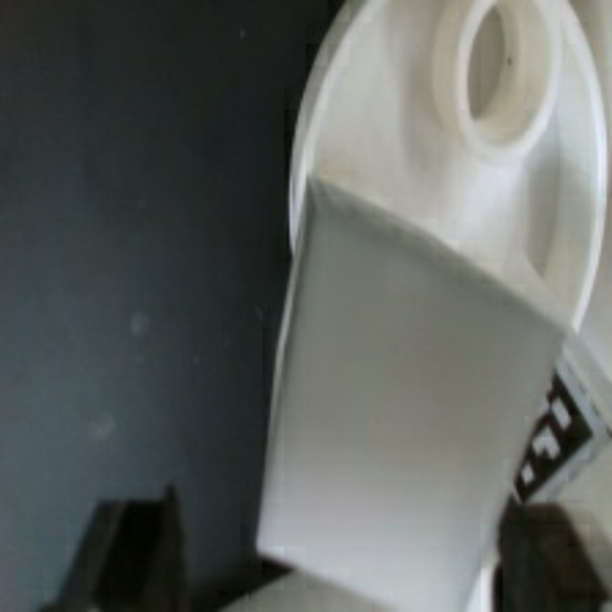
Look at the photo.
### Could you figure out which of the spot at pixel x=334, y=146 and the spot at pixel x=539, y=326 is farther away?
the spot at pixel x=334, y=146

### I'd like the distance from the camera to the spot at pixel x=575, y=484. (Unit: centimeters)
11.0 cm

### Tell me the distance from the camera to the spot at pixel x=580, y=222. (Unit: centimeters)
15.2 cm

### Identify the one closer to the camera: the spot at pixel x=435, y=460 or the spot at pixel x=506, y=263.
the spot at pixel x=435, y=460

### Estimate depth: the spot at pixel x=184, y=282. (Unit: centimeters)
16.8 cm

